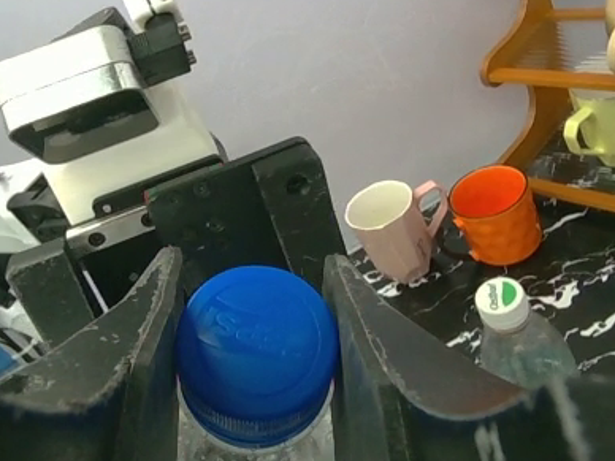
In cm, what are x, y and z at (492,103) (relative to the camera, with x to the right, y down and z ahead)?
(26.0, -18.0, 88.2)

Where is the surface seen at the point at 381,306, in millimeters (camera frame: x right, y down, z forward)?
(12, 13, 107)

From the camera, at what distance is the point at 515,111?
0.90m

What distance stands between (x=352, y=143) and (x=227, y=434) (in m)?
0.76

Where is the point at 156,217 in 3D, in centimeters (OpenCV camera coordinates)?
(-5.2, -0.4, 21.2)

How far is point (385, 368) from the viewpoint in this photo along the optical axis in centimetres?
8.3

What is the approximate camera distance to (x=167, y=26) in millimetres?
179

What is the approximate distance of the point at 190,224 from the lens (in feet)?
0.71

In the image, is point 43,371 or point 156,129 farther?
point 156,129

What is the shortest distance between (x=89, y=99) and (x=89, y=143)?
28 mm

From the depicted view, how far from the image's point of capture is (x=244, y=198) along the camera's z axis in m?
0.22

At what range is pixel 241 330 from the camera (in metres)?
0.11

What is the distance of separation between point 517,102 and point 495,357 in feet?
1.79

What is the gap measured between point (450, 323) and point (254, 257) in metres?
0.53

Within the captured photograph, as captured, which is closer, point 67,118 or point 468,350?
point 67,118

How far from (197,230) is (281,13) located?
0.58m

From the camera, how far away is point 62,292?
203 mm

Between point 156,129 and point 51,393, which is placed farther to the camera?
point 156,129

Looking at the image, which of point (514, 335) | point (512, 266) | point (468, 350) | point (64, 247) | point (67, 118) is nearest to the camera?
point (67, 118)

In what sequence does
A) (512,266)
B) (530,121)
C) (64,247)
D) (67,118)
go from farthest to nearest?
(530,121) → (512,266) → (64,247) → (67,118)

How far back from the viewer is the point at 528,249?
2.381 feet

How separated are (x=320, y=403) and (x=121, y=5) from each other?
0.67 meters

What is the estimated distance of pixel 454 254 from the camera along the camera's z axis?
2.527ft
